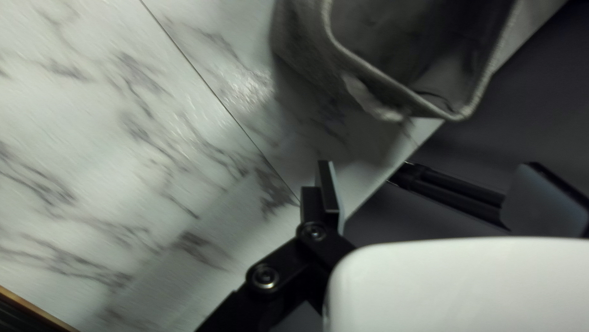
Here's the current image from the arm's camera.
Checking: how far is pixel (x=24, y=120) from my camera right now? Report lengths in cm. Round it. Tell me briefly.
Looking through the camera, pixel (x=24, y=120) is about 28 cm away.
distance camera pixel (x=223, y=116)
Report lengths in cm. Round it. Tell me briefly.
Pixel (x=223, y=116) lies at roughly 36 cm from the camera.
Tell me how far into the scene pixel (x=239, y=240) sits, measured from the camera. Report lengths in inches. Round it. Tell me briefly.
In this image, the depth of pixel (x=239, y=240) is roughly 16 in.
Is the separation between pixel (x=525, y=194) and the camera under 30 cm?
Yes
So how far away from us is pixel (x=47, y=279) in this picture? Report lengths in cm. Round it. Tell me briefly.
The range from the camera to pixel (x=47, y=279) is 33 cm.
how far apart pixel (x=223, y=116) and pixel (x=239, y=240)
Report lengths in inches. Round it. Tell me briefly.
The actual distance between pixel (x=223, y=116) and pixel (x=239, y=240) is close to 6 in.
